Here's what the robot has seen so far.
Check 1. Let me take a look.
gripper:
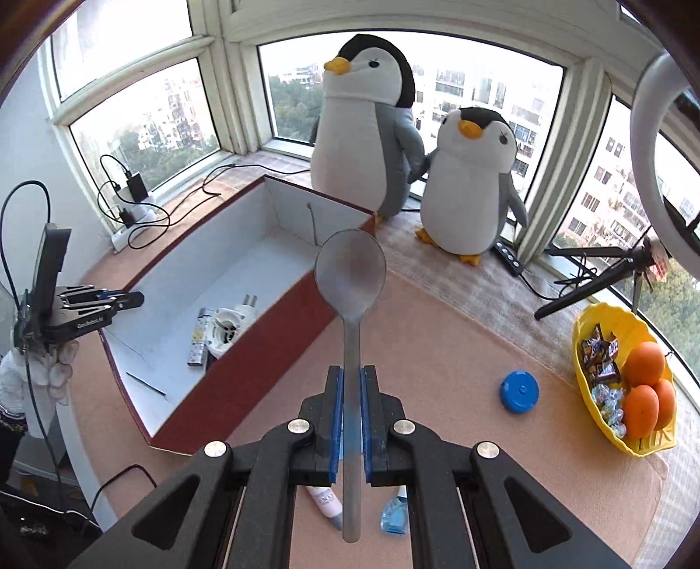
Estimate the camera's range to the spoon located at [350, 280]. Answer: 5.5 inches
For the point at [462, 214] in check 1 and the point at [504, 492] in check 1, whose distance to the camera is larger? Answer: the point at [462, 214] in check 1
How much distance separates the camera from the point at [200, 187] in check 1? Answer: 21.3 inches
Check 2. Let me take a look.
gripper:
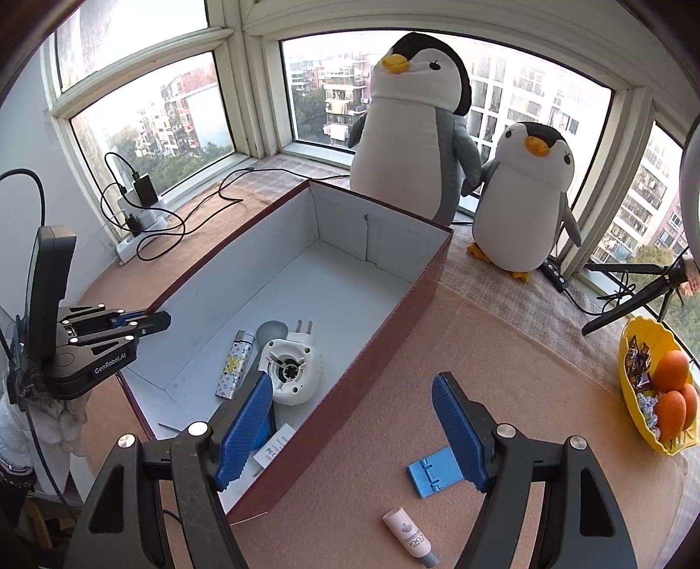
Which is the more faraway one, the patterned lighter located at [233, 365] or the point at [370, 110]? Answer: the point at [370, 110]
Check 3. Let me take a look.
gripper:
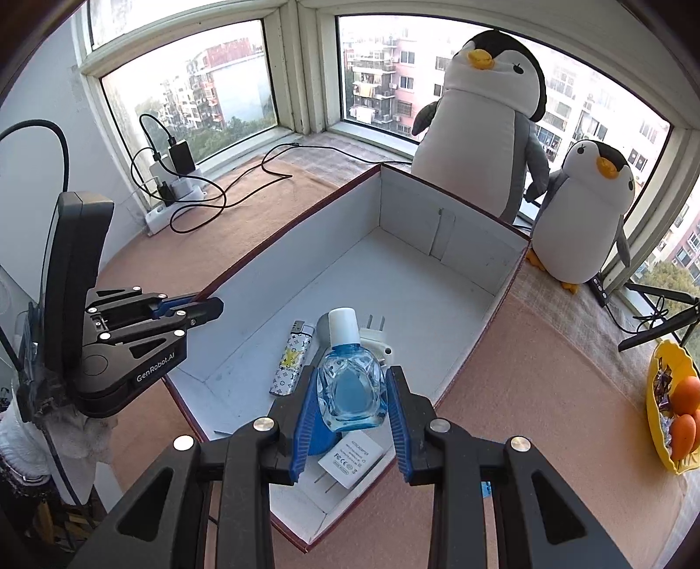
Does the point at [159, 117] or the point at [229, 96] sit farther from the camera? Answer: the point at [229, 96]
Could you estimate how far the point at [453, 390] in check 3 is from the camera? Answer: 9.7 inches
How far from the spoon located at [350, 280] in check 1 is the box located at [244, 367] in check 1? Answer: 5.4 inches
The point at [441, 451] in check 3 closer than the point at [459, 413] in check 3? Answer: yes
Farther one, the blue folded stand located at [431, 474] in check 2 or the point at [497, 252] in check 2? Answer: the point at [497, 252] in check 2
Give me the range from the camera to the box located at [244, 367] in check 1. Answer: 8.5 inches
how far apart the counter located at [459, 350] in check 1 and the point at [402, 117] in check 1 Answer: 12.5 inches
